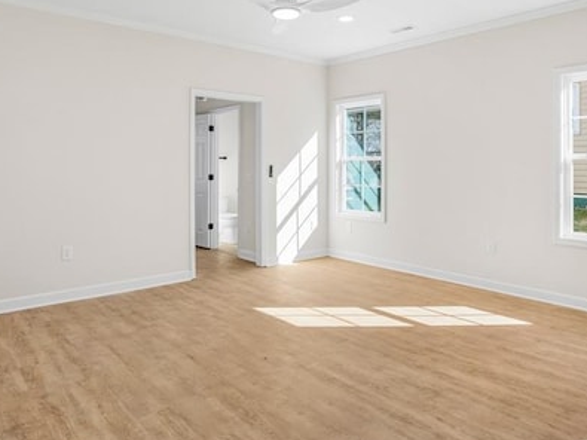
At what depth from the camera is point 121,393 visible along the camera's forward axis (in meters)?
2.83

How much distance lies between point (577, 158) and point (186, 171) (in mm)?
3954

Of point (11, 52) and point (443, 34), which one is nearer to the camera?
point (11, 52)

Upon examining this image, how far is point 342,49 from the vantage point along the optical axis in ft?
20.1

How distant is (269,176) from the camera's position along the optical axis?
6.31m

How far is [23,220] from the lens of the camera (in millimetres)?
4382

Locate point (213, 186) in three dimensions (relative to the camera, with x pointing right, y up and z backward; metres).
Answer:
(-1.29, 0.55, -7.72)

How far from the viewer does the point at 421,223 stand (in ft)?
19.1

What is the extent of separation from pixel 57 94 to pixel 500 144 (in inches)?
174

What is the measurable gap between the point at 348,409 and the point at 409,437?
14.8 inches

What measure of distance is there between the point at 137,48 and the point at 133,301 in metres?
2.58

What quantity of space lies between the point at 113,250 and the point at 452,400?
3.56m

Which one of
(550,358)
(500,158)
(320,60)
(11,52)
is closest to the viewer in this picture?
(550,358)

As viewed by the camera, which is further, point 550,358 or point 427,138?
point 427,138

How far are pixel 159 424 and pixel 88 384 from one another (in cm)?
70

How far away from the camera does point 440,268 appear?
567 cm

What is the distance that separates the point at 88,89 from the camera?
15.3 ft

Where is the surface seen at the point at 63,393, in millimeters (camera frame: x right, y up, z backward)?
(-1311, -975, -2833)

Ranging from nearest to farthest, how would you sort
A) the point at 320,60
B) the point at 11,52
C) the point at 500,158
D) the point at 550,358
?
the point at 550,358, the point at 11,52, the point at 500,158, the point at 320,60

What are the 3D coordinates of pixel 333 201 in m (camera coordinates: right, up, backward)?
(0.57, 0.28, -6.90)

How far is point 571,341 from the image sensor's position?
3.72 m

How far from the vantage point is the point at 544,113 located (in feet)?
15.2
